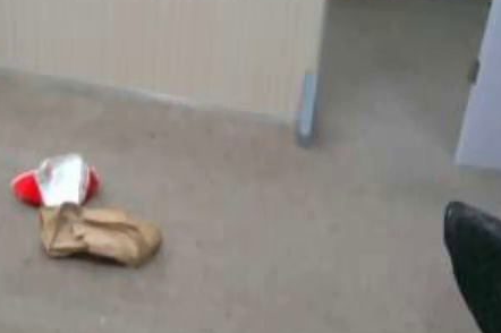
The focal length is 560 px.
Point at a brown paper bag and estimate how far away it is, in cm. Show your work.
Location: (73, 230)
Endpoints: (40, 227), (162, 241)
Size in pixels = √((162 − 40)² + (241 − 227)²) = 123 px
Actual size ≈ 20.1 cm
Depth = focal length × actual size ÷ size in pixels = 560 × 20.1 ÷ 123 = 91.5 cm
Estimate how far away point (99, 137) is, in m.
1.305
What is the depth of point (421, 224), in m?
1.125
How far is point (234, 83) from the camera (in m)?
1.503
